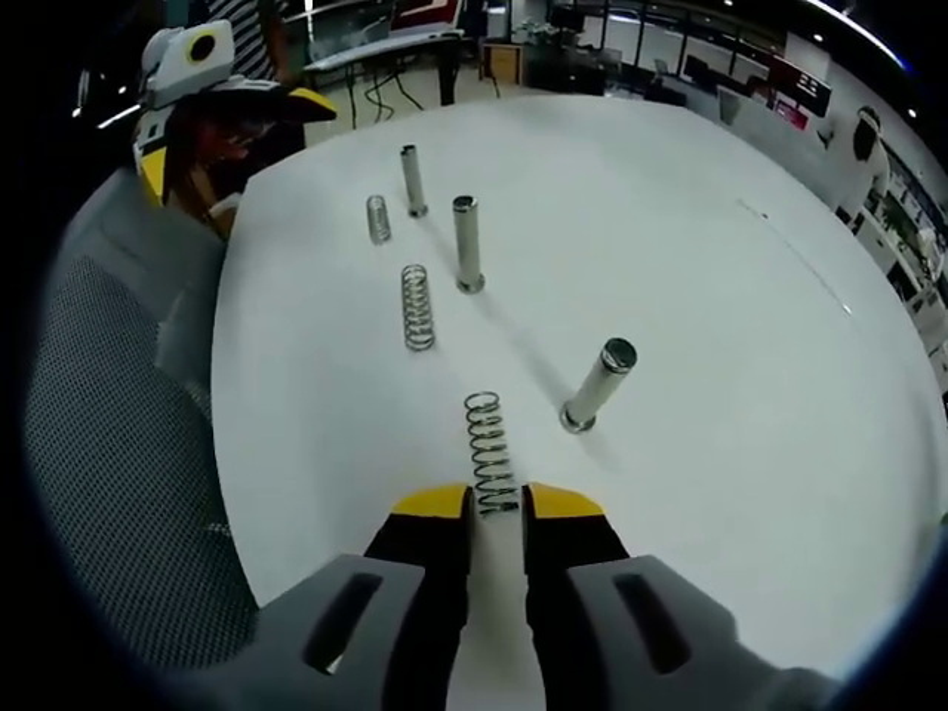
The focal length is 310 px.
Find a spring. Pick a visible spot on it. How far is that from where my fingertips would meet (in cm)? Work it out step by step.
Where the fingertips would meet: at (495, 494), depth: about 12.5 cm
Spring: at (495, 488), depth: about 12.1 cm
Forward = object depth - fingertip depth = 12.1 - 12.5 = -0.4 cm
Right of the fingertips: about 0.0 cm
Down from the fingertips: about -0.5 cm
Straight-line distance = sqrt(forward^2 + right^2 + down^2) = sqrt((-0.4)^2 + 0.0^2 + (-0.5)^2) = 0.6 cm
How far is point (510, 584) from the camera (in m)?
0.098
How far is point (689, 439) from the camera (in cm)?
12.7
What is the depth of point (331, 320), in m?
0.171
